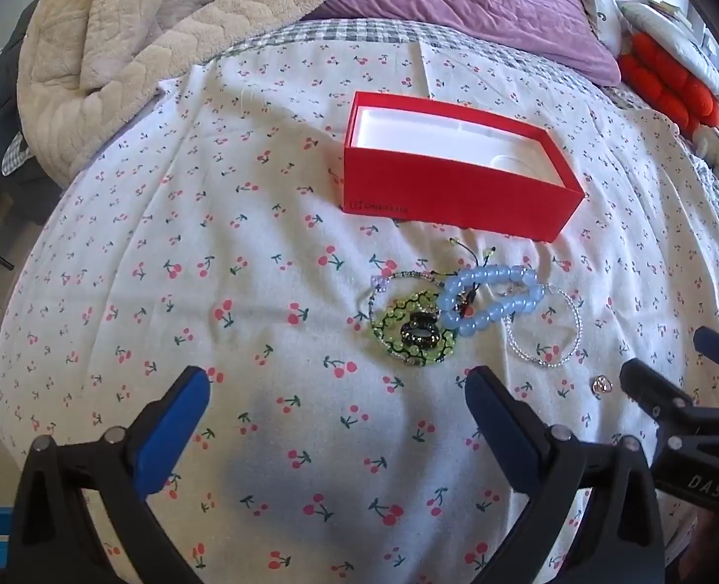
Pixel <264, 77> has a depth from the camera of 302 millimeters.
Pixel <274, 260> is at a depth of 192 millimeters.
As for pixel <154, 126> and pixel <91, 362>, the farther away is pixel <154, 126>.
In camera coordinates, pixel <253, 175> has a depth of 230 millimeters.
The camera is separated from pixel <118, 226> by 226 millimeters.
Along the camera's viewing axis, pixel <313, 259> is 193 millimeters out.
